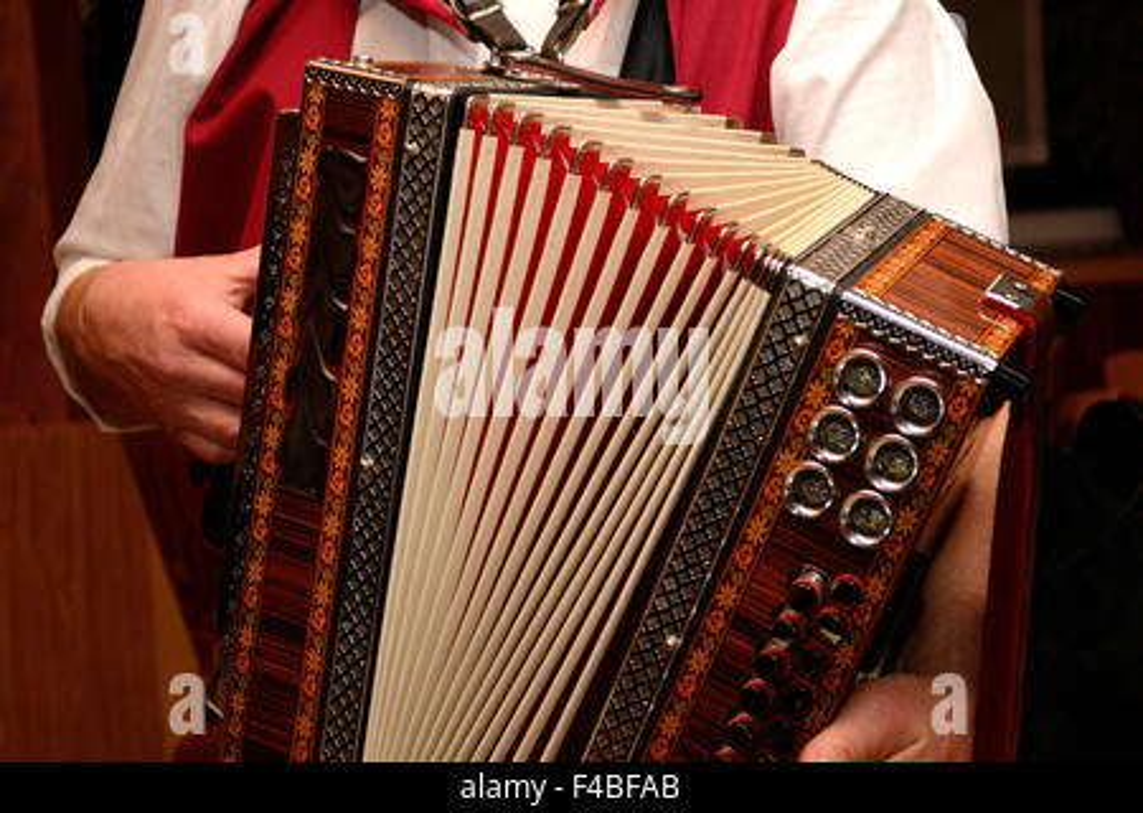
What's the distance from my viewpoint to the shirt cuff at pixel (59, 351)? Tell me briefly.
Approximately 98.3 centimeters.
